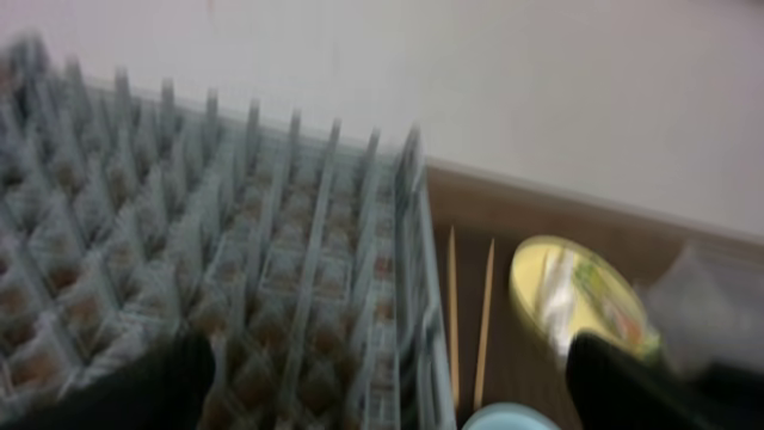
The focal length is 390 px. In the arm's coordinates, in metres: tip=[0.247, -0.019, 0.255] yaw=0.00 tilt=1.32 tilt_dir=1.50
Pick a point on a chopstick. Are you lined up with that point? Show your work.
Chopstick: at (490, 266)
Spot straight below the gripper: below the image
Error right in the image ≈ 0.219 m
Error up in the image ≈ 0.298 m
Image right, in the arm's axes = (cos(yaw), sin(yaw)) = (cos(0.00), sin(0.00)) = (1.000, 0.000)
Image up, in the arm's axes = (-sin(yaw), cos(yaw)) = (0.000, 1.000)
Move = error right * image right + error up * image up = 0.219 * (1.000, 0.000) + 0.298 * (0.000, 1.000) = (0.219, 0.298) m
New position = tip + move = (0.247, -0.019) + (0.219, 0.298) = (0.466, 0.279) m
Distance to move = sqrt(0.219^2 + 0.298^2) = 0.370 m
Lined up (within 0.02 m)? 0.370 >= 0.02, so no
